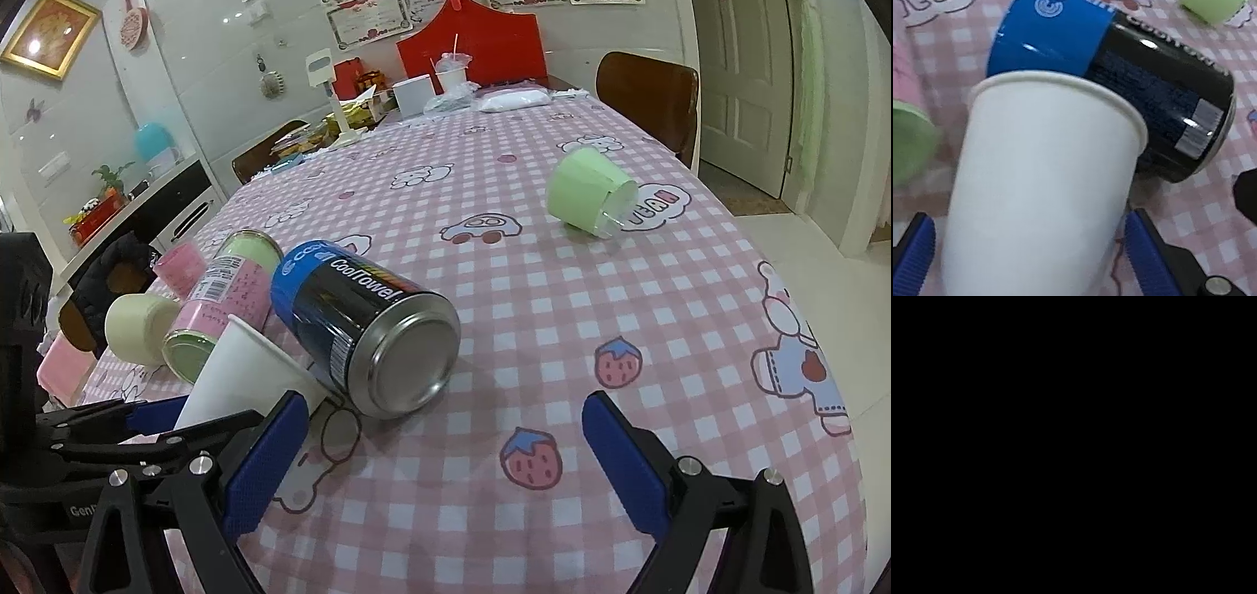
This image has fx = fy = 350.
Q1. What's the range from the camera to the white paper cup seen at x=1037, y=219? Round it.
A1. 10 centimetres.

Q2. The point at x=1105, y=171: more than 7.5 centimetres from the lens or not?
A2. Yes.

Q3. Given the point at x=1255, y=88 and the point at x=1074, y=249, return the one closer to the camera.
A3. The point at x=1074, y=249.

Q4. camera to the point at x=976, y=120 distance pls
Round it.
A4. 11 centimetres.

